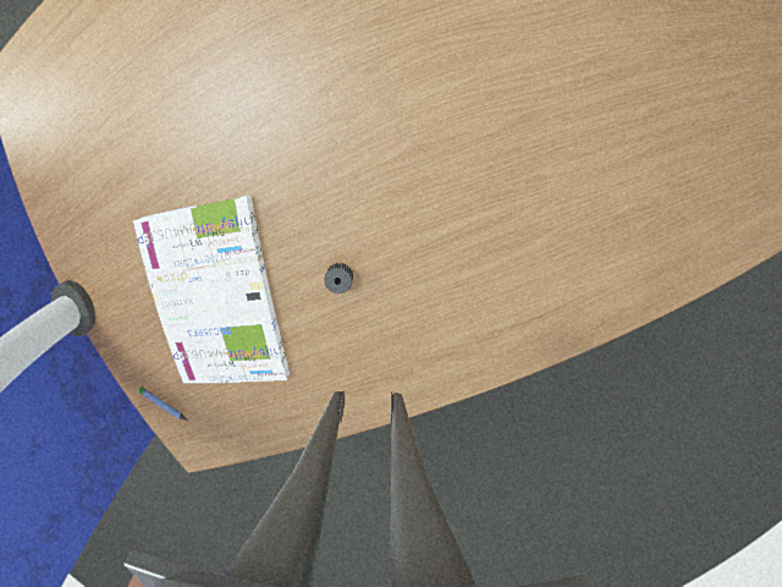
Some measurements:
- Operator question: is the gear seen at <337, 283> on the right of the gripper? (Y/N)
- N.
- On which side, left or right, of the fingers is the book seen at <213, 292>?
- I'd say left.
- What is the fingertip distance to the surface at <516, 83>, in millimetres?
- 377 millimetres away.
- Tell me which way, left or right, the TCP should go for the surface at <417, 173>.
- That's right.
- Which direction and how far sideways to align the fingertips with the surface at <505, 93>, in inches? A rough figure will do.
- I'd say 5 inches right.
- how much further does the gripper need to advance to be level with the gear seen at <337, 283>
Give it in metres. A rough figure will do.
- Around 0.28 metres forward.
